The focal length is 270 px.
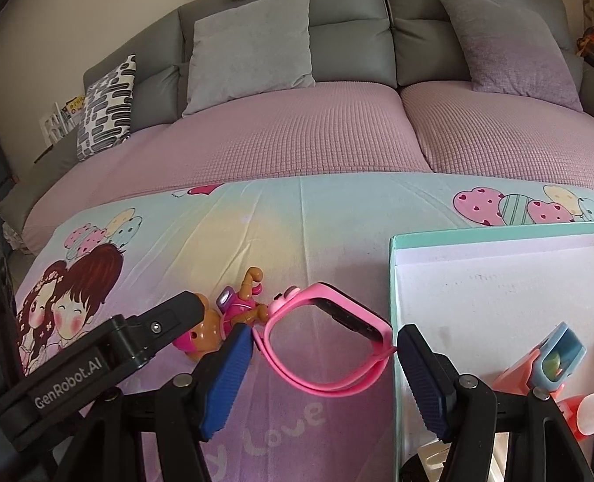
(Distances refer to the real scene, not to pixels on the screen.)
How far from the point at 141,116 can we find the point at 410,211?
3.628 feet

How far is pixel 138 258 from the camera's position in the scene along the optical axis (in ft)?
0.887

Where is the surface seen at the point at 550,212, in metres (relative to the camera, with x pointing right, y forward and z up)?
(0.253, 0.181, 0.034)

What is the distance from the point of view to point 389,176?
0.277 m

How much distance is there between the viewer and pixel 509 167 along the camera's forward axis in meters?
0.283

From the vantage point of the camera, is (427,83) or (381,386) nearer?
(381,386)

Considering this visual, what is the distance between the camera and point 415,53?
60.5 centimetres

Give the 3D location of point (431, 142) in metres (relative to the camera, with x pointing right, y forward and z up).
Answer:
(0.215, 0.382, 0.165)

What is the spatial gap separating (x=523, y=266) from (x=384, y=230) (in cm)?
12.3

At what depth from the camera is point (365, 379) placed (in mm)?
108

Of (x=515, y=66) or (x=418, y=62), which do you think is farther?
(x=418, y=62)

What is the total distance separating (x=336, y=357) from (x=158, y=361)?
14.0 centimetres

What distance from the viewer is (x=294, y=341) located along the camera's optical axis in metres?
0.170

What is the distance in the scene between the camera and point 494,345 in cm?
12.7

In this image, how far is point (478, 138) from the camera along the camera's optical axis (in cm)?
32.3

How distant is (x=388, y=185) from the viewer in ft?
0.868

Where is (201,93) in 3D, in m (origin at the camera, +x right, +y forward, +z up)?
(-0.285, 0.671, 0.430)

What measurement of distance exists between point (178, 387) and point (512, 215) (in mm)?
278

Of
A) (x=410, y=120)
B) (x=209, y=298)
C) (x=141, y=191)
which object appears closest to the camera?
(x=209, y=298)

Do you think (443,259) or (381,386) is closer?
(381,386)

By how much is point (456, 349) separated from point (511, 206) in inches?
6.47

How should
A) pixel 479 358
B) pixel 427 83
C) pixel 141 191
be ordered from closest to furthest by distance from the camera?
1. pixel 479 358
2. pixel 141 191
3. pixel 427 83

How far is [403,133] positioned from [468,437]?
443 millimetres
